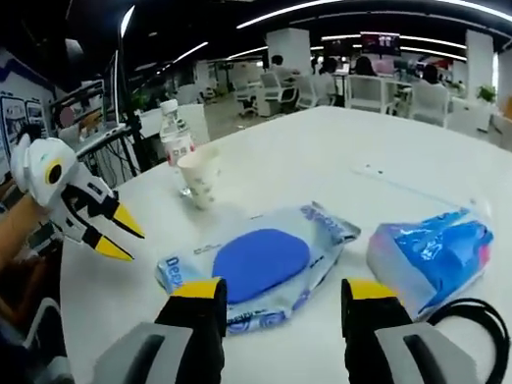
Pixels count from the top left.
Would you mind estimating how wide the paper cup is? A rough figure will do. Reply in plain English.

About 2 inches, judging by the image.

Find the distance between the paper cup at (x=205, y=180) and the blue-and-white pack at (x=325, y=233). A rough figure will do. Reply in plain English.

Around 7 inches, point to point.

